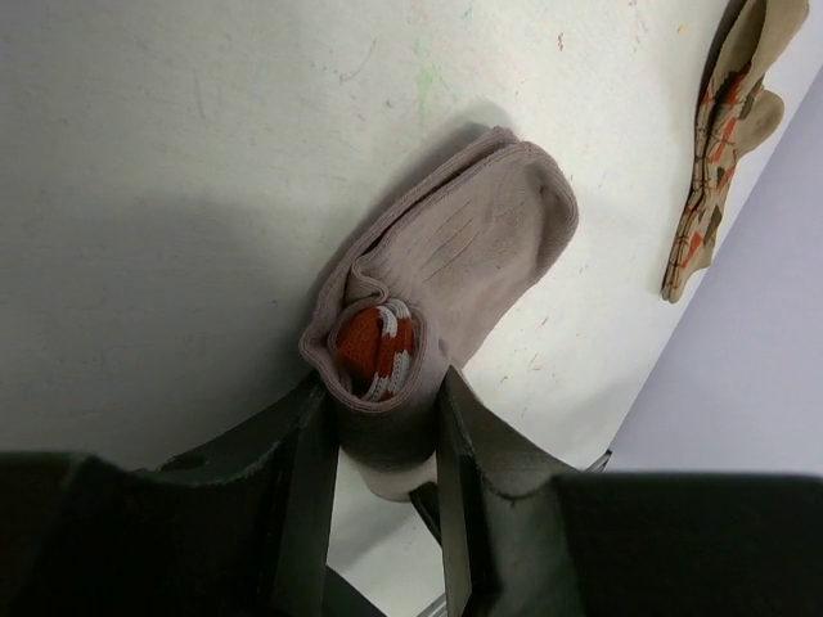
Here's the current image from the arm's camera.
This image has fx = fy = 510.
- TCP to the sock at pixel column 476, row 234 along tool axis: 4 cm
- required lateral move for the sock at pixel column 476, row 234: Right
